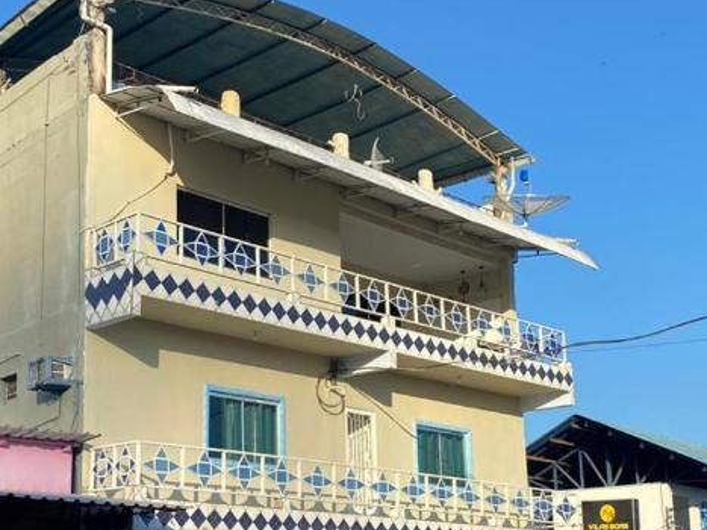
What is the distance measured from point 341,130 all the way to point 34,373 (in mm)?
8904

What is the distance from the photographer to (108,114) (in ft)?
58.4

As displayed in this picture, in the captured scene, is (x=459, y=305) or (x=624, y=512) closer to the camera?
(x=459, y=305)

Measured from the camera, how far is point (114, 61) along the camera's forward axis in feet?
65.4

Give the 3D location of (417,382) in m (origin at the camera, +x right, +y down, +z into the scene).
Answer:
(1.21, 2.24, 22.22)

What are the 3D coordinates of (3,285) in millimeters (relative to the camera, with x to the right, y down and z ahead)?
(-5623, 320, 18518)

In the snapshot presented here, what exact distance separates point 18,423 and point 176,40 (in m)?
6.99

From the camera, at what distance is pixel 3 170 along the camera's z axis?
762 inches

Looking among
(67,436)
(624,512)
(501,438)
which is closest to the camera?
(67,436)

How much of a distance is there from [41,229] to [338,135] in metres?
5.88

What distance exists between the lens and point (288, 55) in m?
20.8

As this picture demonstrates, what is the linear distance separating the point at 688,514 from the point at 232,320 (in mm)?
21298

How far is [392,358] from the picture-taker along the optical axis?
2008 centimetres

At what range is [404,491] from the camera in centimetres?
2033

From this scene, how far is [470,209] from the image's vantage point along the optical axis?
22.6m

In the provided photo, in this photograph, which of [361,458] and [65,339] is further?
[361,458]

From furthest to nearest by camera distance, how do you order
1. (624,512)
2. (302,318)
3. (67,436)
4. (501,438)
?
1. (624,512)
2. (501,438)
3. (302,318)
4. (67,436)

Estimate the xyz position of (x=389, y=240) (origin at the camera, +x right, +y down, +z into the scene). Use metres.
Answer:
(0.70, -0.48, 23.14)

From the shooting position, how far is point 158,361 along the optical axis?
17387mm

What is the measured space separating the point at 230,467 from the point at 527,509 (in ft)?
25.1

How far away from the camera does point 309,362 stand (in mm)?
19936

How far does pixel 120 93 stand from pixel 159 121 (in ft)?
3.53
